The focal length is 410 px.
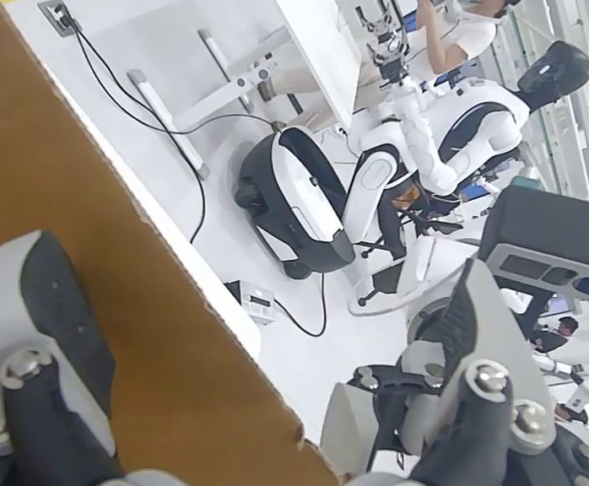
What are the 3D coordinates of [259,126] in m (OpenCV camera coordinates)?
(-0.194, -0.660, 2.263)

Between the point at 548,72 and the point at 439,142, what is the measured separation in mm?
454

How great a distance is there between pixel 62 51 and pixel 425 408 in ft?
5.04

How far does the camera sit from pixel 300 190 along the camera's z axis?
176.6cm

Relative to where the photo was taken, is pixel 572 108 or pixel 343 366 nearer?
pixel 343 366

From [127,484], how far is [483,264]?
0.351 feet

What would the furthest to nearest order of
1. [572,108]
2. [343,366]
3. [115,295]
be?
1. [572,108]
2. [343,366]
3. [115,295]

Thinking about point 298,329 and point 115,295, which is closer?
point 115,295

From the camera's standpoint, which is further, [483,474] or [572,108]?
[572,108]

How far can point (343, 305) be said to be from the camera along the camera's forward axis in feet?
8.40

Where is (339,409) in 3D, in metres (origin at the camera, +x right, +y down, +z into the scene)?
(0.020, 0.073, 0.178)

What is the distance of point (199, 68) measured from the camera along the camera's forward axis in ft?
6.48

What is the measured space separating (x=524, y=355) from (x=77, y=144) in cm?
11.9

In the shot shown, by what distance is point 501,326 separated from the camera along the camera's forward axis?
0.334ft

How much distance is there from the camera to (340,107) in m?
1.38

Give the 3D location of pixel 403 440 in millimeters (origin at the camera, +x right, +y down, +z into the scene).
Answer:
(54, 97, 200)

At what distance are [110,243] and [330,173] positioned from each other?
2.04 meters

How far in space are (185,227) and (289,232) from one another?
20.01 inches

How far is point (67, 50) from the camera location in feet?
4.24

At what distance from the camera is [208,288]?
0.53 meters

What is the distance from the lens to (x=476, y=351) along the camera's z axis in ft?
0.31

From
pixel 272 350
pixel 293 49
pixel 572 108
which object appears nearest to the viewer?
pixel 293 49

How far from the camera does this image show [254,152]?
1864mm
